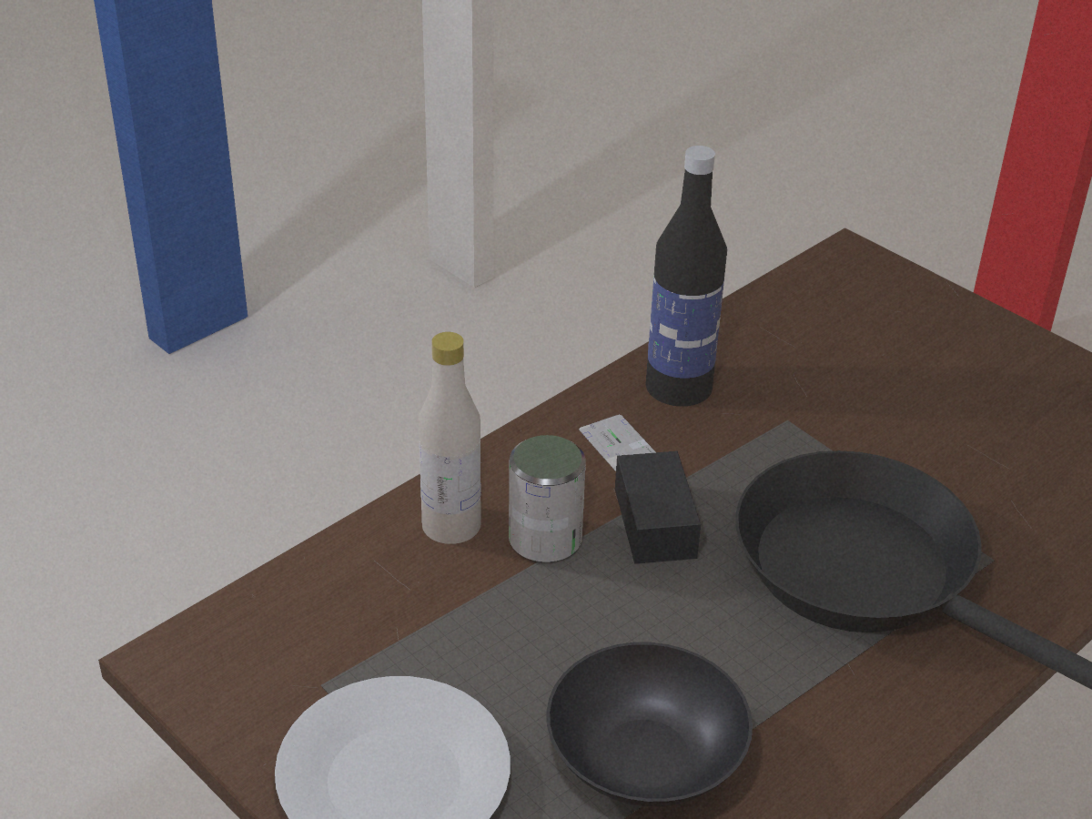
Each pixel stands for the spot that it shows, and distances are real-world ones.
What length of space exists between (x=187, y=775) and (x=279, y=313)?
107.8 cm

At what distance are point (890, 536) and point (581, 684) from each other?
0.40 metres

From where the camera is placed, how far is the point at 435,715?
1447 mm

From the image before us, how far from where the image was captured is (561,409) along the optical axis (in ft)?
5.93

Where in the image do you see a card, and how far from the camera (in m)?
(615, 439), 1.770 m

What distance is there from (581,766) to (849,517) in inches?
17.32

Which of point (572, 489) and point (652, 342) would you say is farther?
point (652, 342)

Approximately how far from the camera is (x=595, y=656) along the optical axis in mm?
1455

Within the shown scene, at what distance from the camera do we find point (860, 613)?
5.135 ft

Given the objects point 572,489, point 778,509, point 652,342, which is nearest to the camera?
point 572,489

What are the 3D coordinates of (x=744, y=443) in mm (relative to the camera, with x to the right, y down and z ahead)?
(216, 37, 1770)

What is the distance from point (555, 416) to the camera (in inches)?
70.85

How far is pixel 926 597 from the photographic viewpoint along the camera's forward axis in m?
1.58

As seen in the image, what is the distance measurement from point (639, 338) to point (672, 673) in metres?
1.58

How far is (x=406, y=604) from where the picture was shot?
5.147 ft

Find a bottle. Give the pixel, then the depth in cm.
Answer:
(687, 292), 172.2 cm

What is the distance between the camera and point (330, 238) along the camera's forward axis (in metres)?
3.24

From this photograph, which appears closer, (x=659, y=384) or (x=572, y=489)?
(x=572, y=489)

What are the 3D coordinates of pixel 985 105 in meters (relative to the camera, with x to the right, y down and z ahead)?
(1.012, -0.700, 3.738)
